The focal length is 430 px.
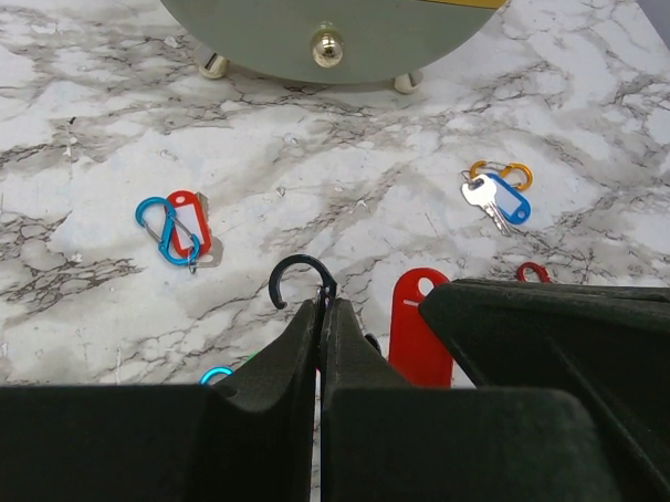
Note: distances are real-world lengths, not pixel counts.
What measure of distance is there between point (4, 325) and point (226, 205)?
139 mm

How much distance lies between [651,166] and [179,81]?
1.350 feet

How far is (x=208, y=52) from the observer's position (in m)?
0.31

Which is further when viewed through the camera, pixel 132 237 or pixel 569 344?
pixel 132 237

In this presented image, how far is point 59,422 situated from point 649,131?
0.51 m

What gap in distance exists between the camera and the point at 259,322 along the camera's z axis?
264 millimetres

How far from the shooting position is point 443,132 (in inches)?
13.86

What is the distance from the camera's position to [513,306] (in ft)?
0.36

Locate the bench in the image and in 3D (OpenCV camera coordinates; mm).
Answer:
[353,161], at (14, -66, 323)

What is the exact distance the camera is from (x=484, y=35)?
1.347 feet

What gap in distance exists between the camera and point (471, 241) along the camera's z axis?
1.036ft

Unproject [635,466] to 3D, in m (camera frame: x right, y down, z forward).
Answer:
(0.065, 0.047, 0.091)

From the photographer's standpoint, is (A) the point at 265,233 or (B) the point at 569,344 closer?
(B) the point at 569,344

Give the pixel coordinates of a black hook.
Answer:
[310, 260]

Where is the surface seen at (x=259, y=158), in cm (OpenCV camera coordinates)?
(-5.3, -6.5, 30.9)

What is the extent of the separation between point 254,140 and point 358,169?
0.08 meters

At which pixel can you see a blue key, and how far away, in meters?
(508, 207), 0.329 meters

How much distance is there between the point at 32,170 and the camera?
0.27m

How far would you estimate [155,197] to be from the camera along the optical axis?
0.904 feet

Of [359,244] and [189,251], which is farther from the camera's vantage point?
[359,244]
